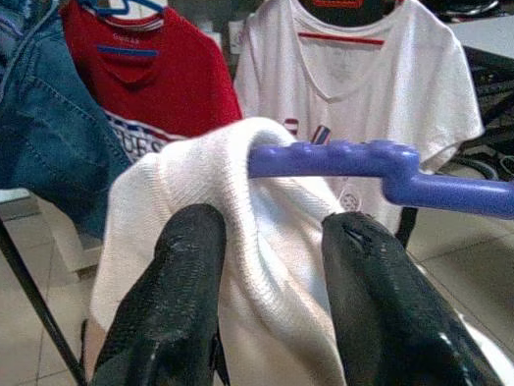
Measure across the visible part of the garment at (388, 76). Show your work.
Real size ≈ 39.0 cm
Endpoints: (244, 41), (475, 98)
Apparent size = √((475 − 244)² + (98 − 41)²) = 238 px
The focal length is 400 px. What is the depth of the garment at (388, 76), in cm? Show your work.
Distance from the camera = focal length × real size / apparent size = 400 × 39.0 / 238 = 65.5 cm
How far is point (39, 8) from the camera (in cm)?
50.6
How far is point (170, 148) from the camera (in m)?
0.116
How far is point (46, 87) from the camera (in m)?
0.488
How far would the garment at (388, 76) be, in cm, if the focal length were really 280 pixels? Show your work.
Distance from the camera = focal length × real size / apparent size = 280 × 39.0 / 238 = 45.9 cm
